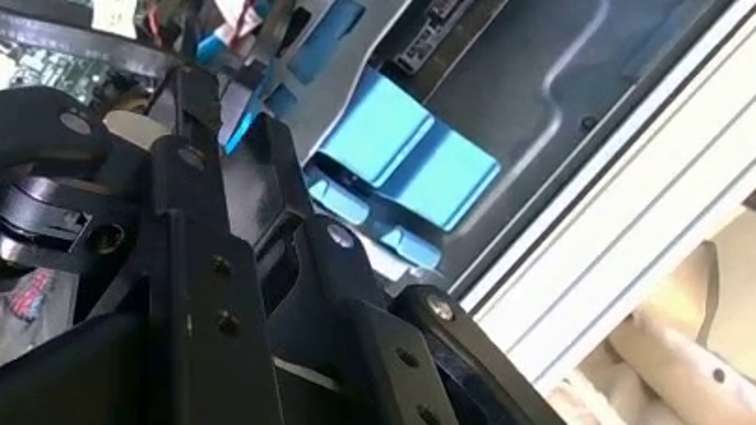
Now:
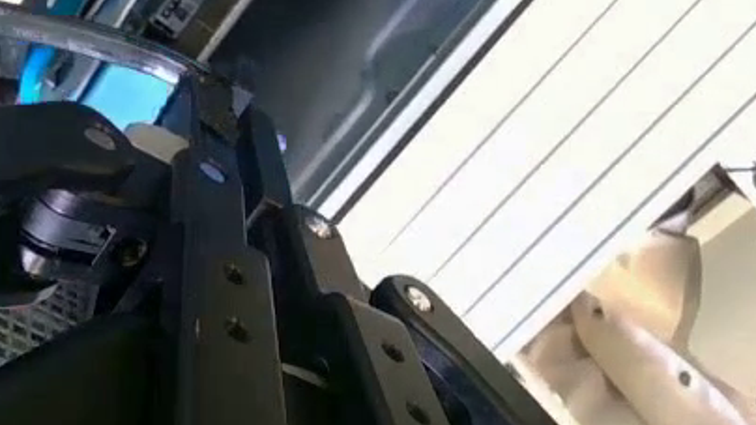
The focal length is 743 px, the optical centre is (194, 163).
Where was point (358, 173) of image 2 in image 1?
[570, 190]
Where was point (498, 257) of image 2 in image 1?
[574, 264]
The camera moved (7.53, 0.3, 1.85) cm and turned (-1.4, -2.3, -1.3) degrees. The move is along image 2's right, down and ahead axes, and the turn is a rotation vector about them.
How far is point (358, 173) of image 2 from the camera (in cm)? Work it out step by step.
Same point in image 1: (570, 190)
Lens distortion: small
Without the rotation = (570, 190) rotated by (1.4, 2.3, 1.3) degrees = (607, 181)
Parallax in x = 607 − 358 = 249 px
Pixels from centre = 607 − 194 = 413 px
Depth = (focal length × move right − pixels from centre × move ahead) / parallax = (743 × 7.53 − 413 × 1.85) / 249 = (5594.79 − 764.05) / 249 = 4830.74 / 249 = 19.4 cm
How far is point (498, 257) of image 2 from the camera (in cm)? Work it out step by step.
Same point in image 1: (574, 264)
Lens distortion: small
Without the rotation = (574, 264) rotated by (1.4, 2.3, 1.3) degrees = (609, 257)
Parallax in x = 609 − 498 = 111 px
Pixels from centre = 609 − 194 = 415 px
Depth = (focal length × move right − pixels from centre × move ahead) / parallax = (743 × 7.53 − 415 × 1.85) / 111 = (5594.79 − 767.75) / 111 = 4827.04 / 111 = 43.5 cm
